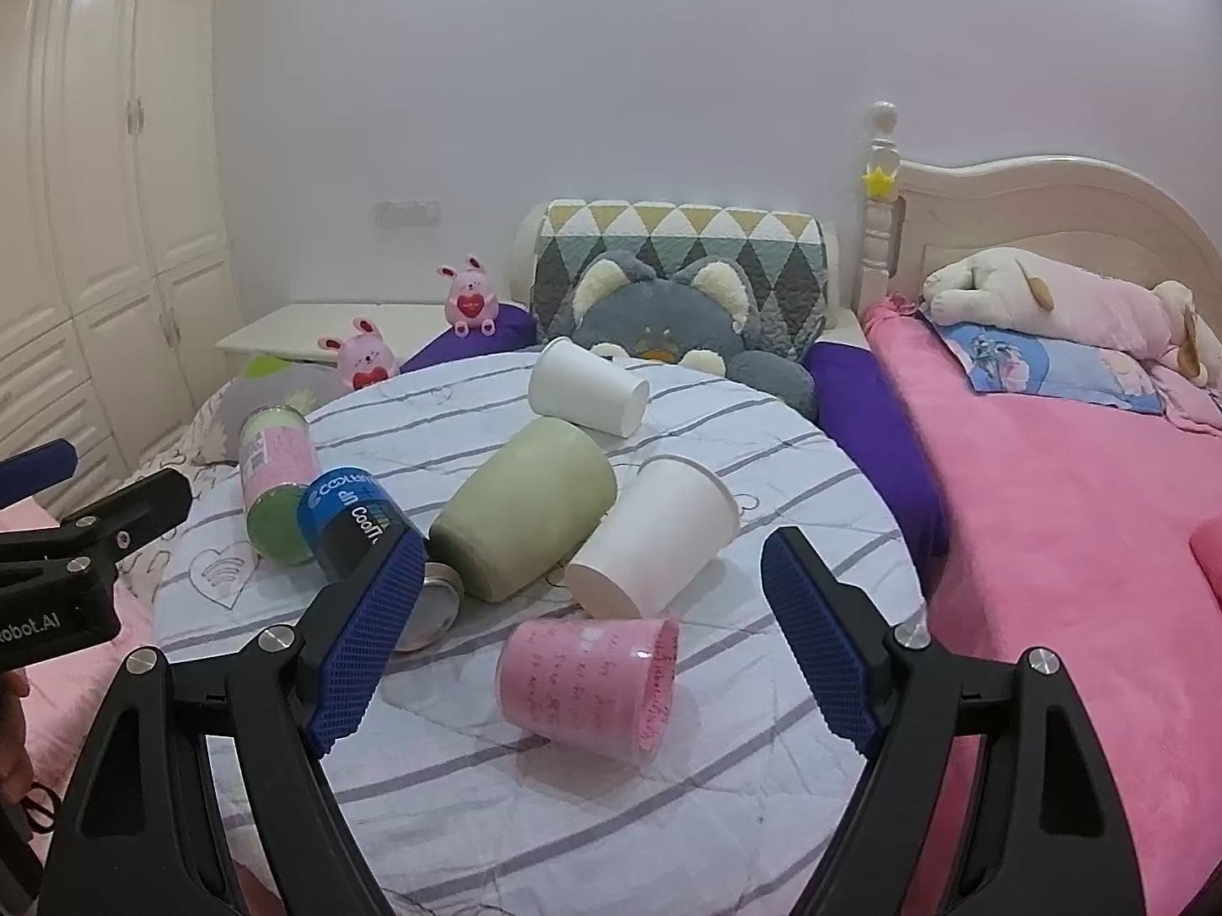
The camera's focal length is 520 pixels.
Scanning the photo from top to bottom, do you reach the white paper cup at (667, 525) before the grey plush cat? no
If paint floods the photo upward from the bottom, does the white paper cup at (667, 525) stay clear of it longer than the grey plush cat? no
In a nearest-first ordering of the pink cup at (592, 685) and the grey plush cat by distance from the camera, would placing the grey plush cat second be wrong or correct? correct
